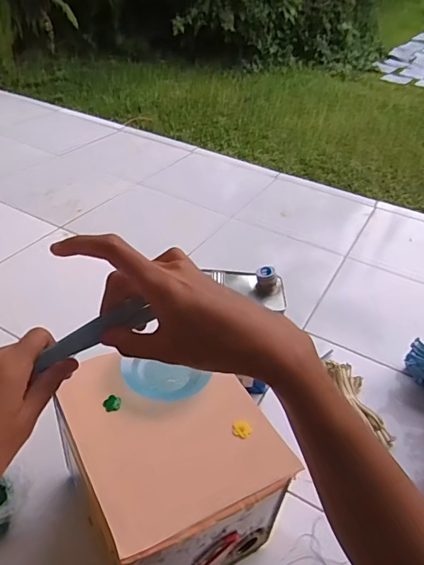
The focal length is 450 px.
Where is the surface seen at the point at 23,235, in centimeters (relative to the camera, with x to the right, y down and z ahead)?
(-59.7, -14.8, 138.9)

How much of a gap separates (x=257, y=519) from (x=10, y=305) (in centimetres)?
78.7

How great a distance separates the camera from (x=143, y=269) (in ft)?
0.849

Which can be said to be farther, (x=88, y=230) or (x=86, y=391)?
(x=88, y=230)

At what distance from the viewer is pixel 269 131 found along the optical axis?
2621mm

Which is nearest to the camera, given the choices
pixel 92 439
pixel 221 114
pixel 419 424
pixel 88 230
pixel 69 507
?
pixel 92 439

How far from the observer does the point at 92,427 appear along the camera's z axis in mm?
574

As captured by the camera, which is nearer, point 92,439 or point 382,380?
point 92,439

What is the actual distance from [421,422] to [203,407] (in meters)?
0.603

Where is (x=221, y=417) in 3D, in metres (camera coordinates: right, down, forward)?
(0.012, 0.176, 0.585)

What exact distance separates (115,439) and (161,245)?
85.6 centimetres

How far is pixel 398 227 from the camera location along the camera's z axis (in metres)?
1.535

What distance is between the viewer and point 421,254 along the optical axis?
1.493 meters

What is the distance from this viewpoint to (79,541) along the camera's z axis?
667mm

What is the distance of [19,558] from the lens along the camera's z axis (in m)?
0.653

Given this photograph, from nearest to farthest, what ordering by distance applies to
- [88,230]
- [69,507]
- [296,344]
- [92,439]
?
[296,344], [92,439], [69,507], [88,230]

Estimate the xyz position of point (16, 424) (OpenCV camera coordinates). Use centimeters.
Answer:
(-11.2, 8.1, 25.2)

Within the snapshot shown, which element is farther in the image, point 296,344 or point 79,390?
point 79,390

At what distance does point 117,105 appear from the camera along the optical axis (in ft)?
8.811

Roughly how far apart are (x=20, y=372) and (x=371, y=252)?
61.64 inches

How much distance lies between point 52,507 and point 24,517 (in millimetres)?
44

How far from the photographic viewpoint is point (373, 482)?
0.282 meters
